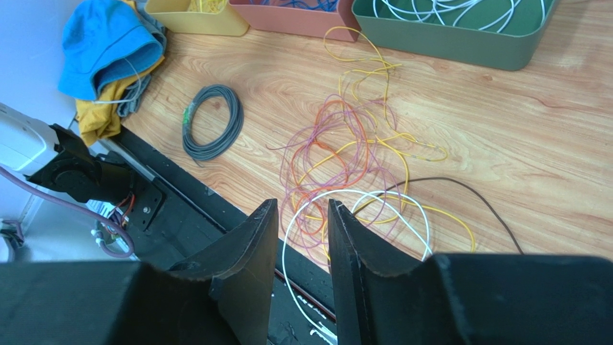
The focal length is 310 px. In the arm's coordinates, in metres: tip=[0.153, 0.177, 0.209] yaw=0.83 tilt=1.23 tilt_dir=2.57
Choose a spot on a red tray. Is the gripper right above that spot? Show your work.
Red tray: at (295, 22)
Spot straight below the gripper: (389, 240)
Offset right in the image ≈ -0.091 m
Offset up in the image ≈ 0.289 m
Image right, in the arm's axes = (cos(yaw), sin(yaw)) = (cos(0.83), sin(0.83)) = (0.675, 0.738)
Image up, in the arm's axes = (-sin(yaw), cos(yaw)) = (-0.738, 0.675)
Move = offset right * image right + offset up * image up = -0.091 * (0.675, 0.738) + 0.289 * (-0.738, 0.675) = (-0.275, 0.128) m
Goal = tip + move = (0.153, 0.177) + (-0.275, 0.128) = (-0.122, 0.305) m
Length of the move = sqrt((-0.275)^2 + 0.128^2) = 0.303 m
Lined up (within 0.02 m)? 0.303 >= 0.02, so no
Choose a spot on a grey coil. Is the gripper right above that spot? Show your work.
Grey coil: at (212, 122)
Spot straight below the gripper: (389, 240)
Offset right in the image ≈ -0.258 m
Offset up in the image ≈ 0.193 m
Image right, in the arm's axes = (cos(yaw), sin(yaw)) = (cos(0.83), sin(0.83)) = (0.675, 0.738)
Image up, in the arm's axes = (-sin(yaw), cos(yaw)) = (-0.738, 0.675)
Move = offset right * image right + offset up * image up = -0.258 * (0.675, 0.738) + 0.193 * (-0.738, 0.675) = (-0.317, -0.060) m
Goal = tip + move = (0.153, 0.177) + (-0.317, -0.060) = (-0.164, 0.117) m
Length of the move = sqrt((-0.317)^2 + (-0.060)^2) = 0.323 m
Lined up (within 0.02 m)? 0.323 >= 0.02, so no
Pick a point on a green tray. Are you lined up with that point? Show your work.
Green tray: at (460, 46)
Spot straight below the gripper: (389, 240)
Offset right in the image ≈ 0.094 m
Offset up in the image ≈ 0.181 m
Image right, in the arm's axes = (cos(yaw), sin(yaw)) = (cos(0.83), sin(0.83)) = (0.675, 0.738)
Image up, in the arm's axes = (-sin(yaw), cos(yaw)) = (-0.738, 0.675)
Move = offset right * image right + offset up * image up = 0.094 * (0.675, 0.738) + 0.181 * (-0.738, 0.675) = (-0.070, 0.192) m
Goal = tip + move = (0.153, 0.177) + (-0.070, 0.192) = (0.083, 0.369) m
Length of the move = sqrt((-0.070)^2 + 0.192^2) = 0.204 m
Lined up (within 0.02 m)? 0.204 >= 0.02, so no
